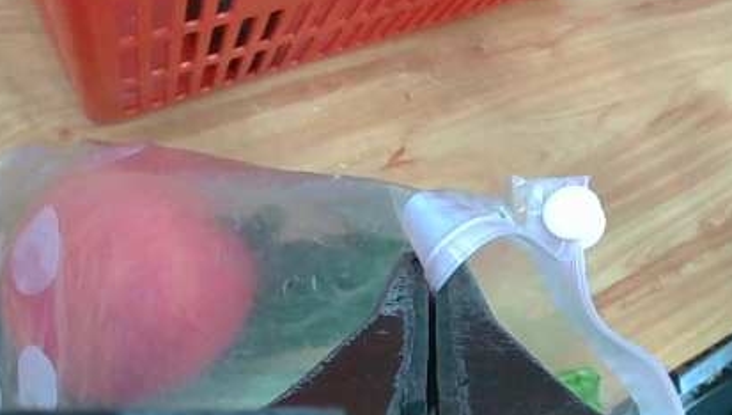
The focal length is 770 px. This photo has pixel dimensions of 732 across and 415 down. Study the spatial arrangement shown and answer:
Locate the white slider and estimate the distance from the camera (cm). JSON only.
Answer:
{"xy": [573, 213], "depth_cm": 19.0}

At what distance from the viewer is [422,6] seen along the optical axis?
47.5 cm

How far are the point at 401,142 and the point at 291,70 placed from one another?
0.084m

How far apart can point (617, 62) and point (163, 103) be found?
1.109ft

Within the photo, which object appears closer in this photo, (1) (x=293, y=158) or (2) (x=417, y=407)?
(2) (x=417, y=407)

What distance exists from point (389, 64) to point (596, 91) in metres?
0.164

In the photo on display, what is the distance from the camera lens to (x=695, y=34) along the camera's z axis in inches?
24.02

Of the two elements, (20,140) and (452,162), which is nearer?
(20,140)

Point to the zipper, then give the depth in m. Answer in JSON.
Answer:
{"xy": [475, 227], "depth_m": 0.131}

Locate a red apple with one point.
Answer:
[130,282]

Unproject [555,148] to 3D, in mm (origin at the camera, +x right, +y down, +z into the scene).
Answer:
(135, -42, 533)

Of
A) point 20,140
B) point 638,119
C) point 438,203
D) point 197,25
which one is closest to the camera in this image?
point 438,203

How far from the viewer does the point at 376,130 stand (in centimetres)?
49.6

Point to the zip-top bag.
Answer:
(279,256)

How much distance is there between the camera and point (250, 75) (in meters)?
0.466

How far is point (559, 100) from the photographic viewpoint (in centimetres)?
54.6

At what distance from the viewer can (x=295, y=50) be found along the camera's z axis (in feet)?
1.498

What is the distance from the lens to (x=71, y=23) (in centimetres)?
31.4

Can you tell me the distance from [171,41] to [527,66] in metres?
0.280

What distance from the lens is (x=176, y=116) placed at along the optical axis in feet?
1.513

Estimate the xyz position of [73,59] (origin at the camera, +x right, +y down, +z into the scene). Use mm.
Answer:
(-127, -65, 347)
